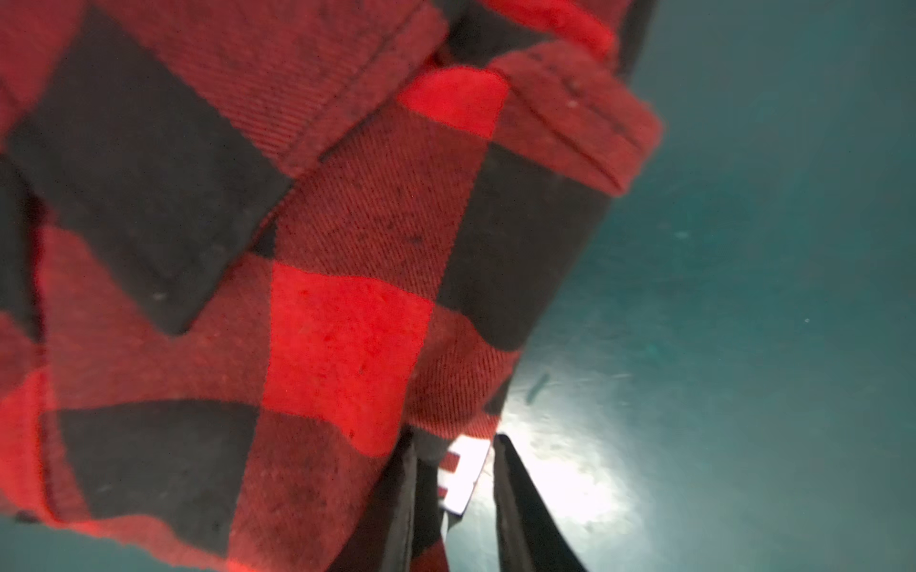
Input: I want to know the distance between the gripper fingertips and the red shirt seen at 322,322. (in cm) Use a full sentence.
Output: The Euclidean distance from the gripper fingertips to the red shirt seen at 322,322 is 5.4 centimeters.
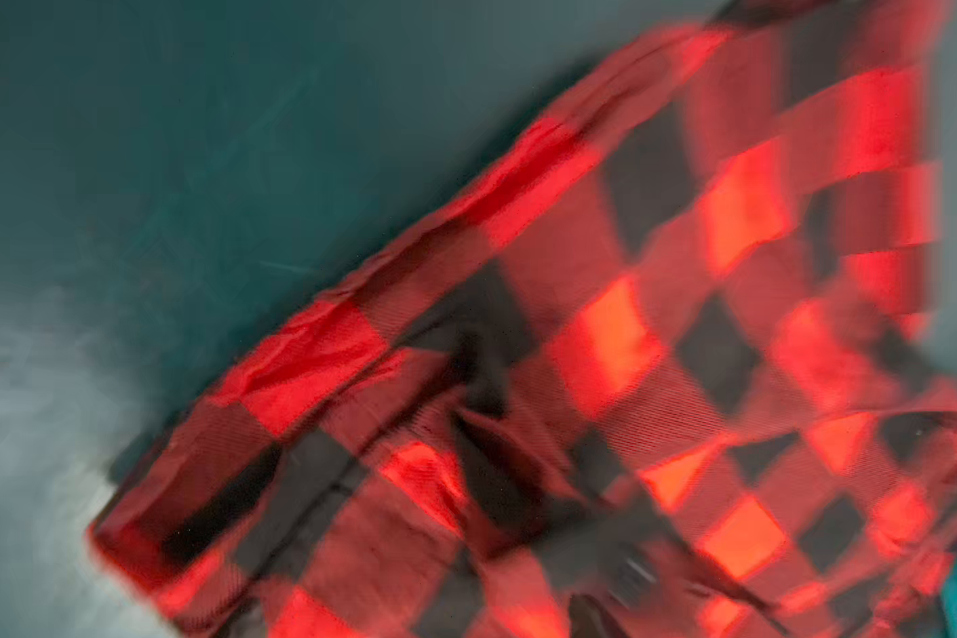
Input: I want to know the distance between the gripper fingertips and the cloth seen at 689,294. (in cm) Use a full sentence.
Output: The Euclidean distance from the gripper fingertips to the cloth seen at 689,294 is 15.3 centimeters.
